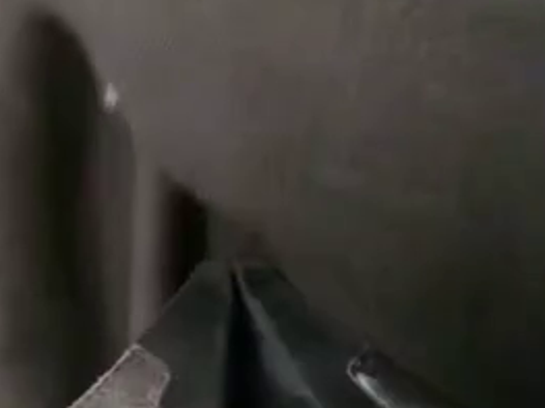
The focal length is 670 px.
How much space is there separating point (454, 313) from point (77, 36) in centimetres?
11.2

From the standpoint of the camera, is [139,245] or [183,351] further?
[139,245]

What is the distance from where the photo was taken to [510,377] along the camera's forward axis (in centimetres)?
12.0

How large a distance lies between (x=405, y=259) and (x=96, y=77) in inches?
3.43

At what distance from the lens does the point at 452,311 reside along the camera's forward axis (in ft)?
0.409

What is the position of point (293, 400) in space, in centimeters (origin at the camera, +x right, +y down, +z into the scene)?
(0.2, 2.1, 7.2)

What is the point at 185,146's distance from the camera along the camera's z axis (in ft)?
0.483

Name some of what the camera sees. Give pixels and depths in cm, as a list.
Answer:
- towel [328, 133]: 13.6 cm

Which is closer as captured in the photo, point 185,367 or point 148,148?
point 185,367

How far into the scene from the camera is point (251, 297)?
0.302 feet

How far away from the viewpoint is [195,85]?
0.485 feet

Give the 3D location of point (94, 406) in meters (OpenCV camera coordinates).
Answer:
(-0.017, 0.019, 0.061)

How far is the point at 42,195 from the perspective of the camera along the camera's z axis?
0.529 ft

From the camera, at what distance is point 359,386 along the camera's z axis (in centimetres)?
6.8

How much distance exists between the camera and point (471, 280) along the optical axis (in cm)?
12.4

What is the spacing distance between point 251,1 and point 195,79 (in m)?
0.021

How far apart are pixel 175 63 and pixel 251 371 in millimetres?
85

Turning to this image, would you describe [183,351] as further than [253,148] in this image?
No
